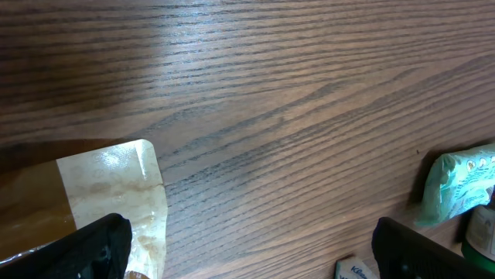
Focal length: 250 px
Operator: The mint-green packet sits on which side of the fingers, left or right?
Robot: right
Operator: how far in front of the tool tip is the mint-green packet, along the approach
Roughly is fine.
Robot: 5 inches
